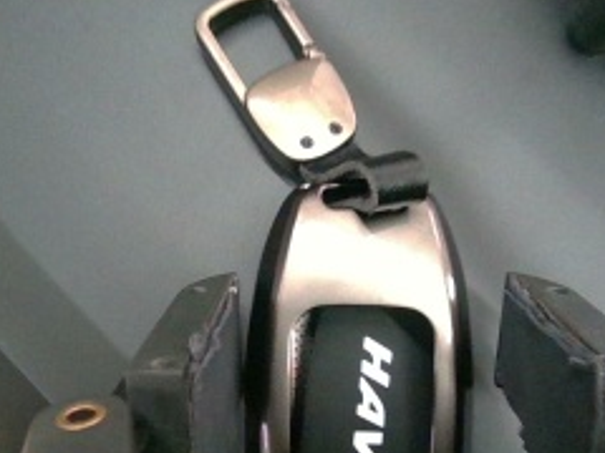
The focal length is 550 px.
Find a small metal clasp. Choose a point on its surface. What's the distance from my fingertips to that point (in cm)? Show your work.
Where the fingertips would meet: at (367, 315), depth: about 11.2 cm
Small metal clasp: at (296, 104), depth: about 11.7 cm
Ahead = object depth - fingertip depth = 11.7 - 11.2 = 0.5 cm
Right of the fingertips: about -1.5 cm
Down from the fingertips: about -4.5 cm
Total distance = sqrt(ahead^2 + right^2 + down^2) = sqrt(0.5^2 + (-1.5)^2 + (-4.5)^2) = 4.8 cm
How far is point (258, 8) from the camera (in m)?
0.123
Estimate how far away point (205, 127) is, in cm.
12.0
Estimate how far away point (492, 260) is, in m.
0.118
